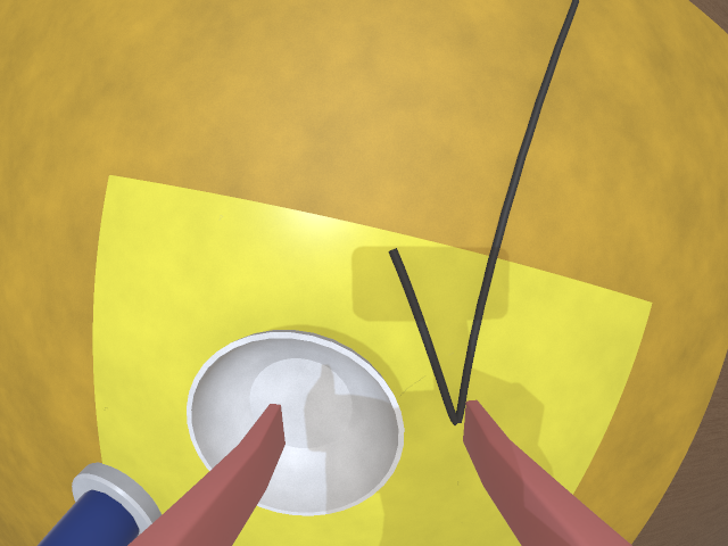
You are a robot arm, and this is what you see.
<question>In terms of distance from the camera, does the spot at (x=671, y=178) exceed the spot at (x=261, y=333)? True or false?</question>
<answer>true</answer>
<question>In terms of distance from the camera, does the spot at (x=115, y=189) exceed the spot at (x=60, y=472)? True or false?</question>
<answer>false</answer>
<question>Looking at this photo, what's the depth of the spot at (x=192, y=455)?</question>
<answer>22 cm or so.</answer>
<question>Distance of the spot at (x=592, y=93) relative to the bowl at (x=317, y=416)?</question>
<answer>~28 cm</answer>
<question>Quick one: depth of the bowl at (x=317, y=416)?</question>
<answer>Its depth is about 22 cm.</answer>
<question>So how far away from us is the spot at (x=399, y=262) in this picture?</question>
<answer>20 cm from the camera.</answer>
